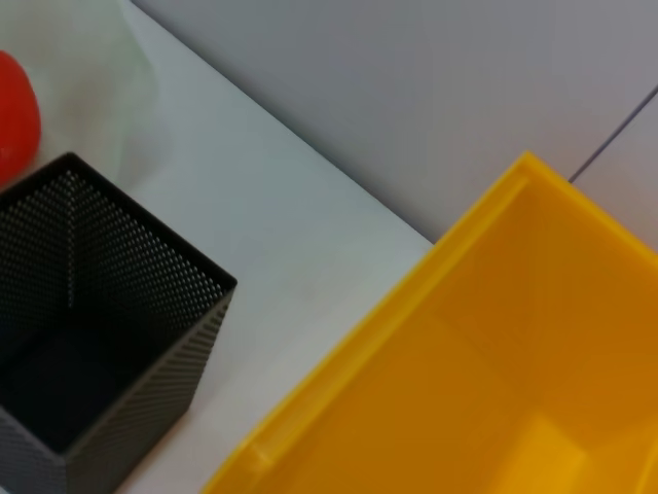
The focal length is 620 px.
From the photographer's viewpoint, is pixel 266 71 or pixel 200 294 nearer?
pixel 200 294

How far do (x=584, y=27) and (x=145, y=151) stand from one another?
0.235m

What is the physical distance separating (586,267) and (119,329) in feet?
0.701

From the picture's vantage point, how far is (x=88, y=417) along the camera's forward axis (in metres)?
0.266

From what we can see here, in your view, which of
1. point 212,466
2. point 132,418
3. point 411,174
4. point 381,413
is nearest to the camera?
point 132,418

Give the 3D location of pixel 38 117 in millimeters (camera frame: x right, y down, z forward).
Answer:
(-145, -64, 308)

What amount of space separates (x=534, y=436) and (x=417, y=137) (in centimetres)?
17.5

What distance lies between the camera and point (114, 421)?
18.3cm

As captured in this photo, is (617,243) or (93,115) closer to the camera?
(617,243)

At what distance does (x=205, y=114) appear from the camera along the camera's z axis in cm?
39.3

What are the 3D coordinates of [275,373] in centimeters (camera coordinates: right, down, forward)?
(-3.0, 6.1, 30.7)

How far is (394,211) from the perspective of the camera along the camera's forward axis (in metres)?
0.399

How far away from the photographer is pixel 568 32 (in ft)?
0.922

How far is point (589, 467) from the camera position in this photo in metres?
0.326

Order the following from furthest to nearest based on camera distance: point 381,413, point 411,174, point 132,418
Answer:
point 411,174 → point 381,413 → point 132,418

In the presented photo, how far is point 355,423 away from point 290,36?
0.222 metres

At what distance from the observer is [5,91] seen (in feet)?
0.939

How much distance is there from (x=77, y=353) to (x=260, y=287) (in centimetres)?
9.5

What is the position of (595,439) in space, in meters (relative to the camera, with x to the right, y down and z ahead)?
(0.137, 0.101, 0.331)

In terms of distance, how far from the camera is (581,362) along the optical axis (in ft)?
1.044

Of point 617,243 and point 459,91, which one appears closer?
point 617,243

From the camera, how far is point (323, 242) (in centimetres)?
36.6

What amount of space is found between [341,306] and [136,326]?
0.117 meters
